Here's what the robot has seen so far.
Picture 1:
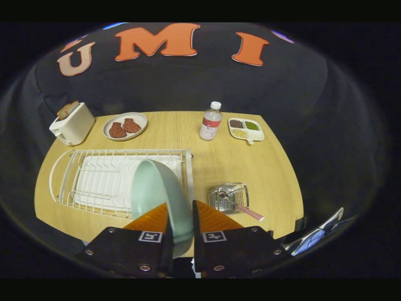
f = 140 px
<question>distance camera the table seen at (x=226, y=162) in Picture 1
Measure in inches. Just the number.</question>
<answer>18.7</answer>
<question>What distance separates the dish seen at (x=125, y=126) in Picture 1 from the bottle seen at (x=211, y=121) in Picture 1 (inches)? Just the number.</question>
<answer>13.8</answer>
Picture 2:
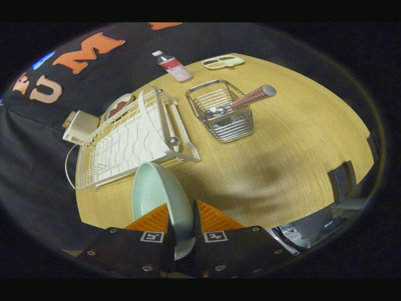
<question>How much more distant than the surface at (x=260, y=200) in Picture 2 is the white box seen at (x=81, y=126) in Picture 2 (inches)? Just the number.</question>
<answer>10.0</answer>
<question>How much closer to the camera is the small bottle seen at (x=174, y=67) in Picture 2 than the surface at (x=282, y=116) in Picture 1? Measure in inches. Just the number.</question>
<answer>13.9</answer>
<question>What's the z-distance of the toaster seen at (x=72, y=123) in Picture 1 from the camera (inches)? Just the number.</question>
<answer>13.6</answer>
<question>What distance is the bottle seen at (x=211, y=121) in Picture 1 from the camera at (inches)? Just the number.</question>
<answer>16.6</answer>
